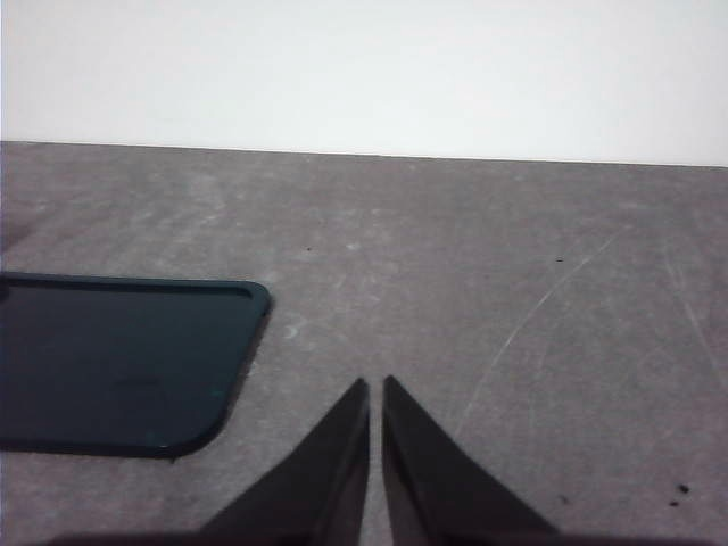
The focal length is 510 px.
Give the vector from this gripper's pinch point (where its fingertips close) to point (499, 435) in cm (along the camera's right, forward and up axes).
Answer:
(6.9, 16.1, -6.1)

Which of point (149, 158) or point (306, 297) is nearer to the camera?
point (306, 297)

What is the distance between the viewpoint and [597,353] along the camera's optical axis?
13.69 inches

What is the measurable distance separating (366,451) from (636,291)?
37.3cm

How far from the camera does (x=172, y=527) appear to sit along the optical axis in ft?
0.765

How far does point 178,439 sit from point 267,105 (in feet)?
1.705

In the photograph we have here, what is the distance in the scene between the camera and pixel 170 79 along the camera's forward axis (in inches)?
26.63

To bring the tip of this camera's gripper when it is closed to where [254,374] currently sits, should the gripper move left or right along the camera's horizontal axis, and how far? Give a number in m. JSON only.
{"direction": "left", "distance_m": 0.075}

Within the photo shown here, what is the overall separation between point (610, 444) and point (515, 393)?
5.7 cm

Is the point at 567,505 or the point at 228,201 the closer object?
the point at 567,505

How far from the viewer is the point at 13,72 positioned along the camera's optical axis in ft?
2.244

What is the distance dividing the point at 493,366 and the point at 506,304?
0.078m

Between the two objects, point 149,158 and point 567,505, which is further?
point 149,158

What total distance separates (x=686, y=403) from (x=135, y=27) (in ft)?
2.322

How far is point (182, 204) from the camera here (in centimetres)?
54.7

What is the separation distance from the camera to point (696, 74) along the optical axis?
2.074 feet

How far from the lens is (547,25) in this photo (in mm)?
618

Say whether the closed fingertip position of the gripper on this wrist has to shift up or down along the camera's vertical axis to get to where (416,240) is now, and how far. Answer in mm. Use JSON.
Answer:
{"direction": "up", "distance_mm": 59}

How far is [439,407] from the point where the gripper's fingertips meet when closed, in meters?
0.188

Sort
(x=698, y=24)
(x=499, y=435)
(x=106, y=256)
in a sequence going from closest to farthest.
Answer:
1. (x=499, y=435)
2. (x=106, y=256)
3. (x=698, y=24)

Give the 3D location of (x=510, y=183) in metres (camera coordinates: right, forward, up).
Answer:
(0.168, 0.630, 0.108)

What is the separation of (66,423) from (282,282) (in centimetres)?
18.1

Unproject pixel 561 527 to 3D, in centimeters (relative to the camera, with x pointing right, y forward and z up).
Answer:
(8.7, 23.8, -11.8)

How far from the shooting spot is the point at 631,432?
0.288m

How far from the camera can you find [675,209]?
1.865 ft

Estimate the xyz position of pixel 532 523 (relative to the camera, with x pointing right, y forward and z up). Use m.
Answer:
(0.021, 0.068, -0.033)

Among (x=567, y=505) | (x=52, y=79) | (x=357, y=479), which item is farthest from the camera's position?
(x=52, y=79)
